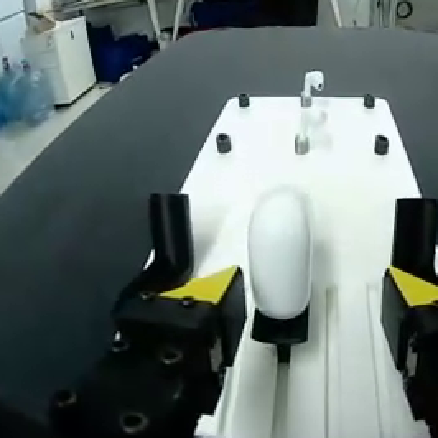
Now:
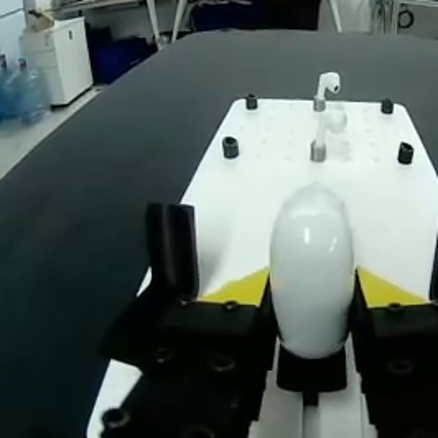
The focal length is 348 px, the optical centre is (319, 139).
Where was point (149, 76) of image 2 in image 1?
[148, 79]
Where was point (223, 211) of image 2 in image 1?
[216, 200]
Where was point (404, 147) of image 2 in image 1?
[379, 139]
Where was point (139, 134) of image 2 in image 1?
[142, 133]
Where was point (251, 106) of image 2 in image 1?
[243, 104]
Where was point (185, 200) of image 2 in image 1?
[183, 190]
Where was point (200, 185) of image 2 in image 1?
[196, 177]
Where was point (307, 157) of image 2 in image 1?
[292, 150]
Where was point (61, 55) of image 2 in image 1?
[63, 55]
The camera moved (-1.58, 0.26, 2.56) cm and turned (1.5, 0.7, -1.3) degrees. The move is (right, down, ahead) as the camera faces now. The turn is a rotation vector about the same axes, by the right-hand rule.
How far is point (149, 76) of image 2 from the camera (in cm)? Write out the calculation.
In image 1: (148, 79)
Lens distortion: too large to triangulate
Depth by eye: about 41.4 cm
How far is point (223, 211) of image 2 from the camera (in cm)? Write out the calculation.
In image 1: (216, 200)
Lens distortion: small
Corrected for the turn = (216, 200) rotated by (-1.5, -0.7, 1.3) degrees = (209, 207)
Disparity in x = 209 - 223 = -14 px
Pixels from centre = 209 - 319 = -110 px
Depth = (focal length * move right - pixels from centre * move ahead) / disparity = (348 * (-1.58) - (-110) * 2.56) / (-14) = (-549.84 - (-281.6)) / (-14) = -268.24 / (-14) = 19.2 cm
